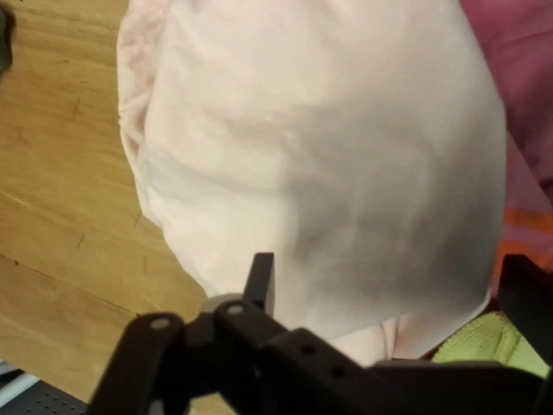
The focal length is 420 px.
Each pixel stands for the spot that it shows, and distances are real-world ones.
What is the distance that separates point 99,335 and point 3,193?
14.8 centimetres

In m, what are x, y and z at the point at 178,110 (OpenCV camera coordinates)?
(-0.040, -0.040, 0.178)

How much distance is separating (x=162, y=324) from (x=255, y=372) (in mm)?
27

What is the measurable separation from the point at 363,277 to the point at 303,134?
0.197 ft

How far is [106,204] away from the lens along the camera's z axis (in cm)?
32.7

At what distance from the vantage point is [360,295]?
6.45 inches

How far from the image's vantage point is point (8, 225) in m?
0.39

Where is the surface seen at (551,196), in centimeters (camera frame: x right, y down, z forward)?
(12.7, -0.5, 18.6)

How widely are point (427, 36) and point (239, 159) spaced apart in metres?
0.08

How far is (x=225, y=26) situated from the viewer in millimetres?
167

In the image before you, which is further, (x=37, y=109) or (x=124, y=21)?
(x=37, y=109)

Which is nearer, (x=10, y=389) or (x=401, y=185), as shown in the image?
(x=401, y=185)

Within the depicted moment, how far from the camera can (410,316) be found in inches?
6.46

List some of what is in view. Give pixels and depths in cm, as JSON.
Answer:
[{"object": "cream-white cloth", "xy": [307, 143], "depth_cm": 16.1}]

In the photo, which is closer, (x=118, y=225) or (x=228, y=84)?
(x=228, y=84)

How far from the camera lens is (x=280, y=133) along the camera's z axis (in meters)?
0.17

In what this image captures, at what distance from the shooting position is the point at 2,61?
308mm

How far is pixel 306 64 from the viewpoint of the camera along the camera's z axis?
164 millimetres
